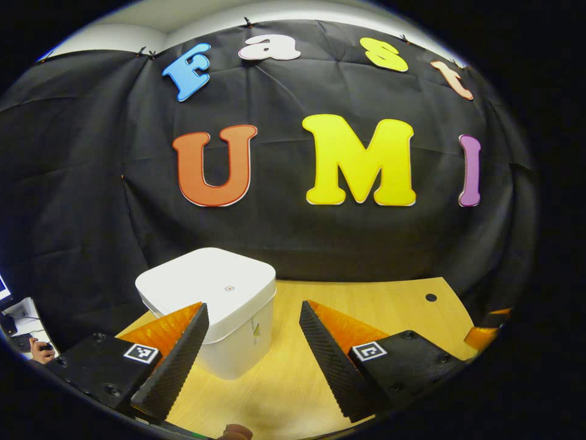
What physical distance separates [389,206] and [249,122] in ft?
1.583

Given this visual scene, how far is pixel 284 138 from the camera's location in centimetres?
49.8

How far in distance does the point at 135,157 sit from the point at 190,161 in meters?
0.291

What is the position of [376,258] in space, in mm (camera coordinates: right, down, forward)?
(273, 133, 576)

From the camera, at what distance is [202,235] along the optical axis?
0.600 metres

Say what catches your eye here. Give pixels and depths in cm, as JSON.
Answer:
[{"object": "white garbage bin", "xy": [234, 341], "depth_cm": 23.5}, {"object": "wooden table", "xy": [356, 305], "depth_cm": 55.3}]

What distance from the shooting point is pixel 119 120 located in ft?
1.581

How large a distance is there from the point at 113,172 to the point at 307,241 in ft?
2.682

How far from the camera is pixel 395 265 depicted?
58.6 centimetres

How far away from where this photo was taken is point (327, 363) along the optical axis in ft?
0.257

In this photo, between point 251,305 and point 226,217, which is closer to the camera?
point 251,305

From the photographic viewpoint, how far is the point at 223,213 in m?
0.571

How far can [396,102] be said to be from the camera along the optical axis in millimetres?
424

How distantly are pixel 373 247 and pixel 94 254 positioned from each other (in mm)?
1014

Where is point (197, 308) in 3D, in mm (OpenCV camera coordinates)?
(-68, 75, 118)

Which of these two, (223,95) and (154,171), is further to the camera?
(154,171)

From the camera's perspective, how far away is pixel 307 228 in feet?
1.827

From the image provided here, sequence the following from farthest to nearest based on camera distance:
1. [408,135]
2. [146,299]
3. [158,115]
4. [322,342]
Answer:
[158,115], [408,135], [146,299], [322,342]
